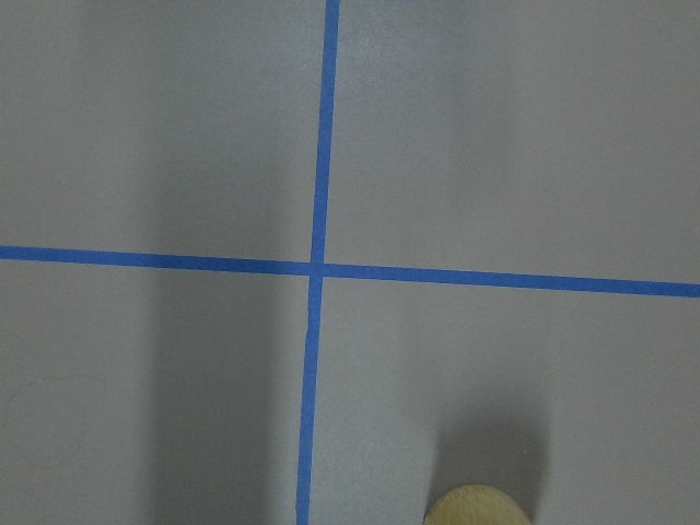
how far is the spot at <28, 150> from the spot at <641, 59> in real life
0.457 m
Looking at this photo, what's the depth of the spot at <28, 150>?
0.376 m
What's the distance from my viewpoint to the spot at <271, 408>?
0.377 m
